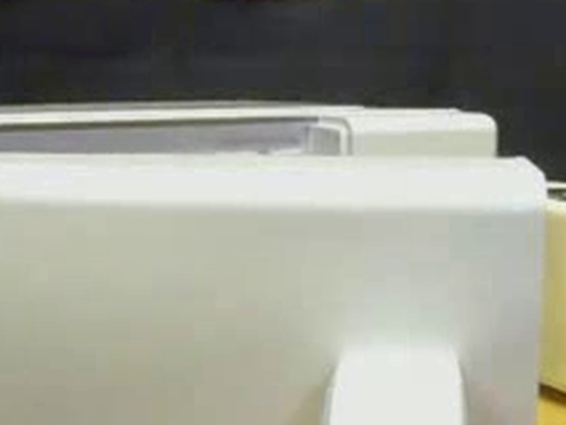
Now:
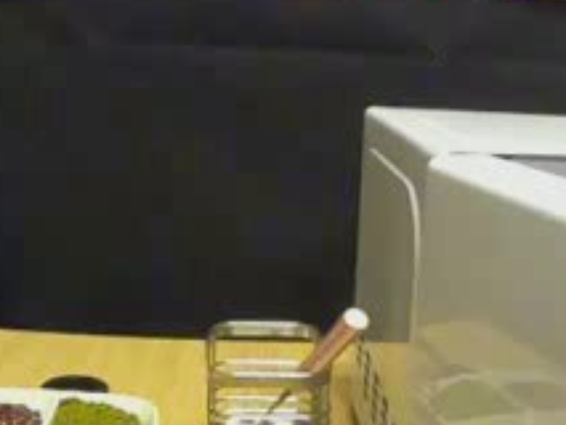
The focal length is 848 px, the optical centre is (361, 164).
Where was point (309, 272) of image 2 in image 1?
out of view
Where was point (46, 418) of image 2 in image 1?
out of view
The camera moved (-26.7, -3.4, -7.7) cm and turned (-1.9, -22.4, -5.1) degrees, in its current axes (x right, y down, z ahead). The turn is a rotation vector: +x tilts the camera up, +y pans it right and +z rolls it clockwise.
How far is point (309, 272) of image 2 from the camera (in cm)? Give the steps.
Same point in image 1: out of view, so can't triangulate
Depth by eye ≈ 89.1 cm
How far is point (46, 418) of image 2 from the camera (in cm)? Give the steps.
Same point in image 1: out of view, so can't triangulate
Depth by eye ≈ 56.1 cm
